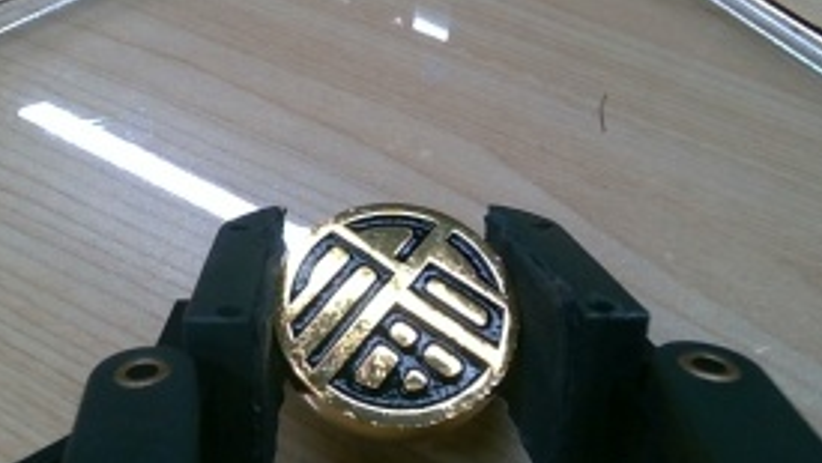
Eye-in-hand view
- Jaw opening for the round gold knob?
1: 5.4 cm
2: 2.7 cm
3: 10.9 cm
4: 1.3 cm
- 2: 2.7 cm
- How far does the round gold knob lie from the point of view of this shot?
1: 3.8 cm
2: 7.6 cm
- 2: 7.6 cm
